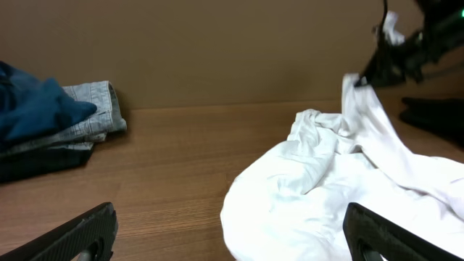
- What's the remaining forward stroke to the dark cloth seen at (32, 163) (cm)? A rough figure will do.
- 23 cm or so.
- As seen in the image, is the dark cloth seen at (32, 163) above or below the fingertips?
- In the image, the dark cloth seen at (32, 163) is above the fingertips.
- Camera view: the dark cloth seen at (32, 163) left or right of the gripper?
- It's left for the dark cloth seen at (32, 163).
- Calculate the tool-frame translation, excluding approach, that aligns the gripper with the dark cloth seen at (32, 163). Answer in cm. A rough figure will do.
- It's 31 cm left and 13 cm down in the gripper's frame.
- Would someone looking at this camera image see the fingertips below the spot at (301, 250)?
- No.
